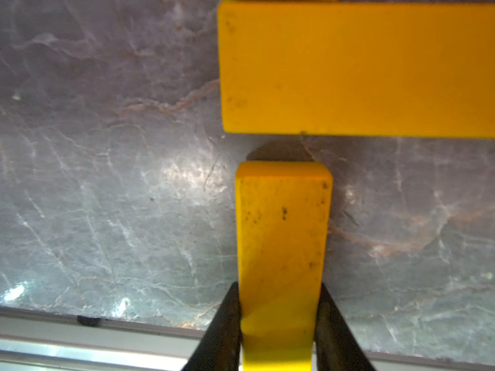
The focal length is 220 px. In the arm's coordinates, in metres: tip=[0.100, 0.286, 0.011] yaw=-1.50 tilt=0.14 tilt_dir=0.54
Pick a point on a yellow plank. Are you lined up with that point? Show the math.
Yellow plank: at (286, 266)
Where the gripper would land: (276, 297)
Offset right in the image ~ 0.004 m
Offset up in the image ~ 0.029 m
Image right, in the arm's axes = (cos(yaw), sin(yaw)) = (cos(-1.50), sin(-1.50)) = (0.071, -0.997)
Image up, in the arm's axes = (-sin(yaw), cos(yaw)) = (0.997, 0.071)
Move = offset right * image right + offset up * image up = 0.004 * (0.071, -0.997) + 0.029 * (0.997, 0.071) = (0.029, -0.002) m
New position = tip + move = (0.100, 0.286) + (0.029, -0.002) = (0.129, 0.284) m
Length of the move = sqrt(0.029**2 + (-0.002)**2) = 0.029 m
Lined up (within 0.02 m)? 0.029 >= 0.02, so no
